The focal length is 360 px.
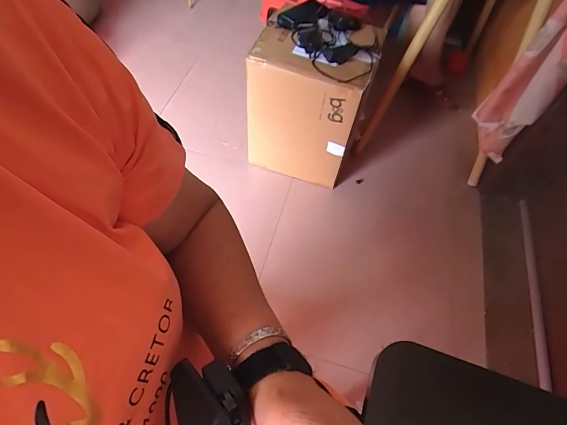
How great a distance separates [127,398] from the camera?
220 mm

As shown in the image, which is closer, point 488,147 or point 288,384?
point 288,384

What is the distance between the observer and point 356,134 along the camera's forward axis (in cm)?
126.6

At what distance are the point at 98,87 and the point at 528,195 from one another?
1488mm

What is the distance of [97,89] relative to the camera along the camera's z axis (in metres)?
0.20

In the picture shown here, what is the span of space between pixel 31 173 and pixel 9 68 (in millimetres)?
49

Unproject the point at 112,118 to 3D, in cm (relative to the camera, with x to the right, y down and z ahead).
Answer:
(-10.0, -5.5, 20.9)

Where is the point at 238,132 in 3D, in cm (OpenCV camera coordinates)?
(-16.2, -29.1, 130.1)

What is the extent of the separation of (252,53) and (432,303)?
88.2 cm

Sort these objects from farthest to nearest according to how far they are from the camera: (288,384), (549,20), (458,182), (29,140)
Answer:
(458,182) > (549,20) > (288,384) > (29,140)

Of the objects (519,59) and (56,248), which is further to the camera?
(519,59)

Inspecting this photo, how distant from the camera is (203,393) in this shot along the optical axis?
0.744ft

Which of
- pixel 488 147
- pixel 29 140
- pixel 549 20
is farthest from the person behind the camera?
pixel 488 147

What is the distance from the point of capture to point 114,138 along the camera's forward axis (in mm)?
212

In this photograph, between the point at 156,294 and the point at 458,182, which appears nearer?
the point at 156,294

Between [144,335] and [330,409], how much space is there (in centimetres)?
12.4

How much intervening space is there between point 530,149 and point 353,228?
2.046 ft

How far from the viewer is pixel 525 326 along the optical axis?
1073 mm

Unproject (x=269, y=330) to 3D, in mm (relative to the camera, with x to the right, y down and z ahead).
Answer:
(-10, 87, 263)

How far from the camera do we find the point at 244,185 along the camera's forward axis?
4.518ft

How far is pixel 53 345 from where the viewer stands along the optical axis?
0.19 meters

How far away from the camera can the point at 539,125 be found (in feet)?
3.50
